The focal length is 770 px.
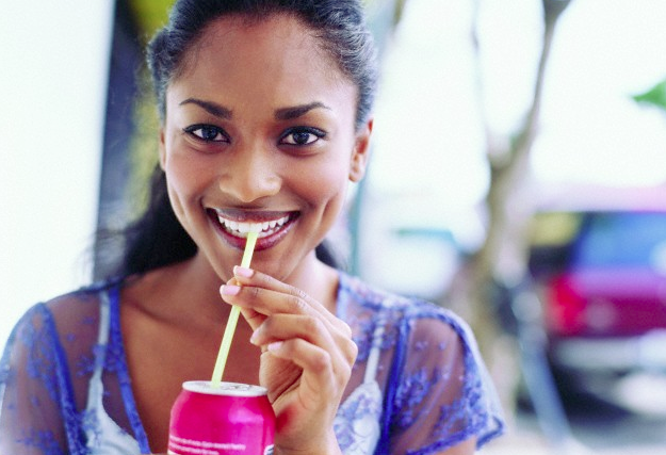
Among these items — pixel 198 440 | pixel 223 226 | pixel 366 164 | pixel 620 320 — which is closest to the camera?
pixel 198 440

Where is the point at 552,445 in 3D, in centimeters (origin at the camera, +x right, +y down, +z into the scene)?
(147, 147, 520)

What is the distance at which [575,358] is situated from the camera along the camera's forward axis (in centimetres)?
605

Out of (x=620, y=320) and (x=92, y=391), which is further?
(x=620, y=320)

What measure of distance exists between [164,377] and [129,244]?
1.41 feet

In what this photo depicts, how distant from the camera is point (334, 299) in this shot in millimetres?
1799

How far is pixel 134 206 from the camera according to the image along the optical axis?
2408 mm

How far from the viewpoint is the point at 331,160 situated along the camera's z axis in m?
1.46

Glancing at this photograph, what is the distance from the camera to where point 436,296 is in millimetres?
10086

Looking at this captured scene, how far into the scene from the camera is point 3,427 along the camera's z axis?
5.12 ft

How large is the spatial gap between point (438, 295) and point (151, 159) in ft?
27.1

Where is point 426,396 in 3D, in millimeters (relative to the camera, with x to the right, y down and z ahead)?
(203, 367, 1676)

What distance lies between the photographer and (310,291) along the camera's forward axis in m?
1.75

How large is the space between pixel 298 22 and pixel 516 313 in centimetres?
347

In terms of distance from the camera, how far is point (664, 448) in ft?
17.6

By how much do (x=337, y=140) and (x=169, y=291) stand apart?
0.56 meters

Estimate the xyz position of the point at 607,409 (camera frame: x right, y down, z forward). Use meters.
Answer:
(2.24, 1.49, 6.31)

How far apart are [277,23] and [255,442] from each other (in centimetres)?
76

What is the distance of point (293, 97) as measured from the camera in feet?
4.51

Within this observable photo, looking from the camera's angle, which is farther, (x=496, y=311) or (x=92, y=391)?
(x=496, y=311)

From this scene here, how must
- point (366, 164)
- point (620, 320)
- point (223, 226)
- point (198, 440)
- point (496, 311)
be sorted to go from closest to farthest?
point (198, 440) → point (223, 226) → point (366, 164) → point (496, 311) → point (620, 320)

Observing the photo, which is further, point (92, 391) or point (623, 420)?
point (623, 420)

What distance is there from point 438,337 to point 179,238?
2.16 ft
